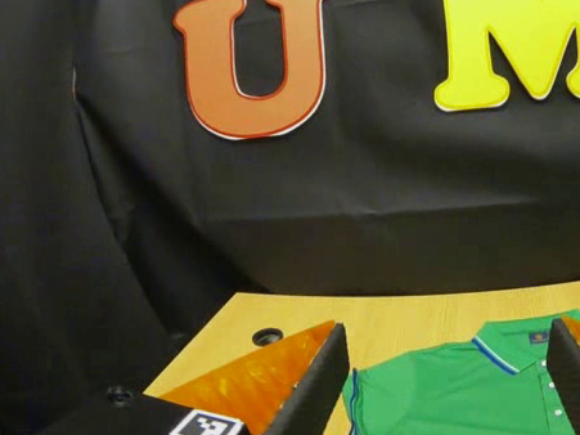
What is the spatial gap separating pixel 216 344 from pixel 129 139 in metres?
0.411

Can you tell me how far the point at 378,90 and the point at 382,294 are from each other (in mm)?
356

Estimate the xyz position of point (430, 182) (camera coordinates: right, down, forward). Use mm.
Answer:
(193, -55, 542)

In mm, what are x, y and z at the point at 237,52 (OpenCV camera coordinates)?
(-99, -279, 596)

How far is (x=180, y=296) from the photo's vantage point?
2.681 feet

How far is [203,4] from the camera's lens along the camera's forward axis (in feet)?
1.950

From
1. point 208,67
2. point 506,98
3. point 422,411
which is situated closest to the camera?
point 422,411

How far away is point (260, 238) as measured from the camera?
0.698m

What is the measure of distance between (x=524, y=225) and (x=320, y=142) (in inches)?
12.76

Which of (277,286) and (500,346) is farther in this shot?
(277,286)

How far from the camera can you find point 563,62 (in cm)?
40.6

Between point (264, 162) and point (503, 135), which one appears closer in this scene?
point (503, 135)

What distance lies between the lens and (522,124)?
1.503 feet

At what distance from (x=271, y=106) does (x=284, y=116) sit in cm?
2.8

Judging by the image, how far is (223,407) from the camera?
106mm

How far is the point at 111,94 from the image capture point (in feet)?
2.251

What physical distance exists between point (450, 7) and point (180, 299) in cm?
75.9

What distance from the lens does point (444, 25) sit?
1.502ft

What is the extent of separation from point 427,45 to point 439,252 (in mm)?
340

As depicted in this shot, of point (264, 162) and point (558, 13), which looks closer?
point (558, 13)

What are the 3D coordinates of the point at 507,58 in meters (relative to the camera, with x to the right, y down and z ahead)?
(0.268, -0.233, 0.435)

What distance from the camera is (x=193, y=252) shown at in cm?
78.0

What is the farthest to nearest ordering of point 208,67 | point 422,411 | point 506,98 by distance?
point 208,67, point 506,98, point 422,411
